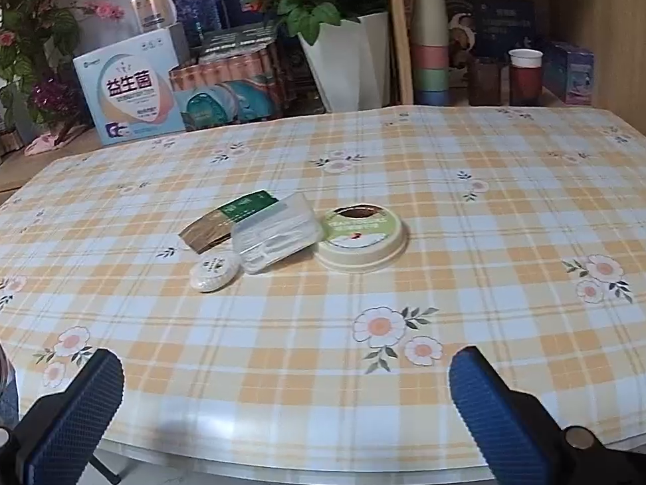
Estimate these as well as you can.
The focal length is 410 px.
With the origin at the green-rimmed round lid at (364, 239) and x increasing to the left in the image, is the small white round lid at (213, 273)'s x coordinate positive or negative?
positive
If a reach ended at the green-brown packet at (230, 216) instead of the green-rimmed round lid at (364, 239), which way must the arm go to fix it, left or right?
right
Suppose you trimmed away the left half of the picture. Would most of the small white round lid at (213, 273) remain?
no
